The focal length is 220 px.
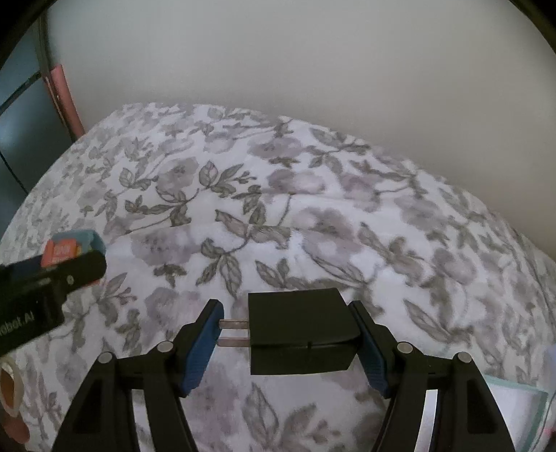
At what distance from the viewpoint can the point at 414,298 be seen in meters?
0.17

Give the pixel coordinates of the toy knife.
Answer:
[69, 248]

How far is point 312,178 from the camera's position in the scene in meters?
0.26

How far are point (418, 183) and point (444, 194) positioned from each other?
4.8 centimetres

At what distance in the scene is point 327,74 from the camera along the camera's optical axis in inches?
11.59

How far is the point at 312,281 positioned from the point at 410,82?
0.32 metres

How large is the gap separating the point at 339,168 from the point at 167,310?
256 millimetres

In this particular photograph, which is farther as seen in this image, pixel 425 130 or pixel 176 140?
pixel 176 140

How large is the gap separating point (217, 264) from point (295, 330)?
128 mm

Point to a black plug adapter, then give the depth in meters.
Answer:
(300, 332), 0.087 meters

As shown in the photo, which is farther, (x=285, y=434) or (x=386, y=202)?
(x=386, y=202)

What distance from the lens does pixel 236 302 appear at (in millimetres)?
178

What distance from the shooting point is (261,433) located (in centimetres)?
11.4

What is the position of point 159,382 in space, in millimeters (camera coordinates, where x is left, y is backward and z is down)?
(39, -50, 49)

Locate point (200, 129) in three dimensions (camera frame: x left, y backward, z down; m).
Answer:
(0.132, -0.343, -0.167)

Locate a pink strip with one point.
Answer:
(65, 94)

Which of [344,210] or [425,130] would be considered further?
[425,130]

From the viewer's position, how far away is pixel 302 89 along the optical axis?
1.088ft

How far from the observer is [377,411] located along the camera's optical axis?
0.12 meters

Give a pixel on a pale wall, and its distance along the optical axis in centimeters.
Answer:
(315, 61), 28.7 centimeters

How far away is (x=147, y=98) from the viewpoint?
48.2 centimetres
